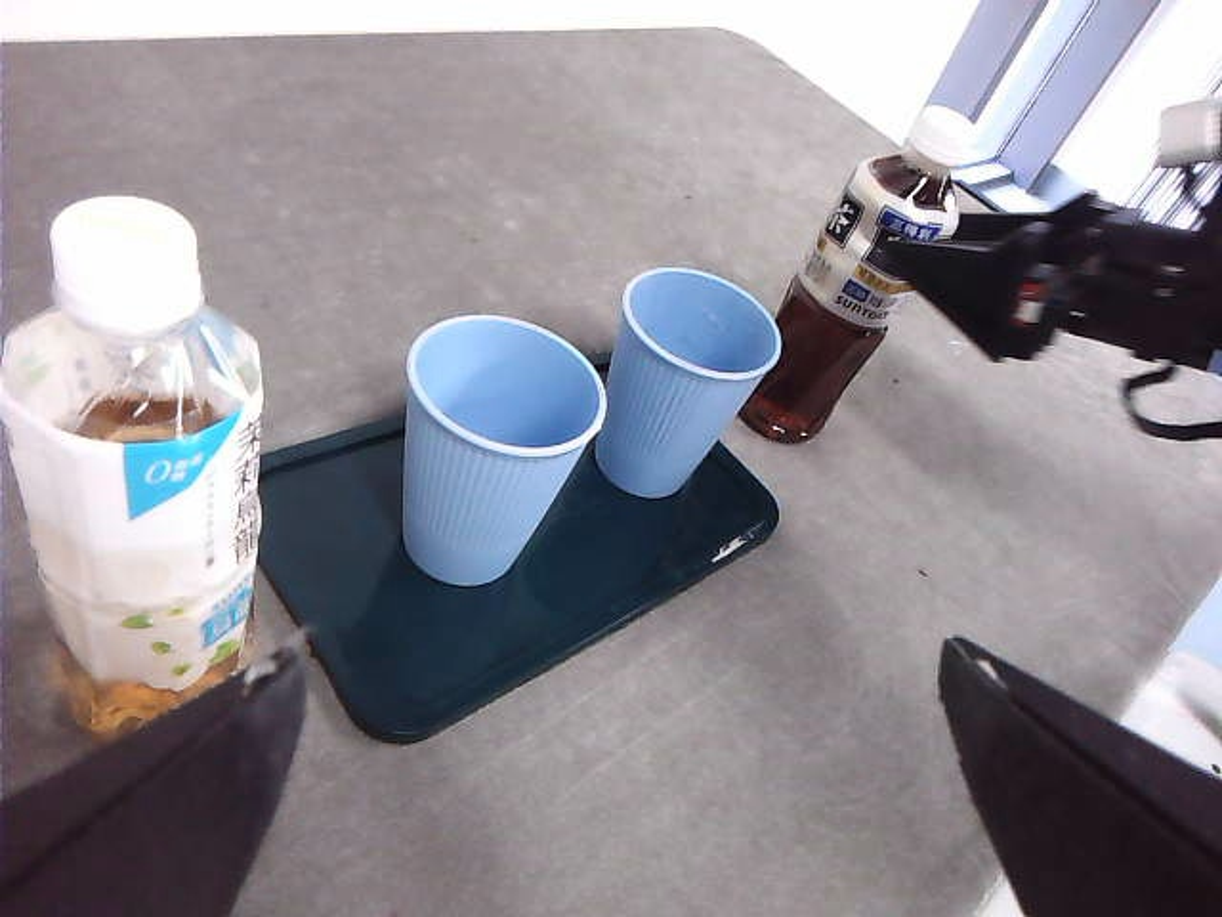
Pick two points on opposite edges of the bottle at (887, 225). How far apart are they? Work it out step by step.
Actual size ≈ 21.3 cm
Edges: (756, 428), (960, 114)
Size in pixels = sqrt((960 - 756)^2 + (428 - 114)^2) = 374 px
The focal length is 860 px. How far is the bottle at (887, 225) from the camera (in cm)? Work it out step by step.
Depth = focal length * actual size / size in pixels = 860 * 21.3 / 374 = 49.0 cm
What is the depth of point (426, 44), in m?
0.805
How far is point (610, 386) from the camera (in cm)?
46.1
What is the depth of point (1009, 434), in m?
0.664
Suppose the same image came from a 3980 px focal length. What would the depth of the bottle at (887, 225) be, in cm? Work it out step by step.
Depth = focal length * actual size / size in pixels = 3980 * 21.3 / 374 = 226.7 cm
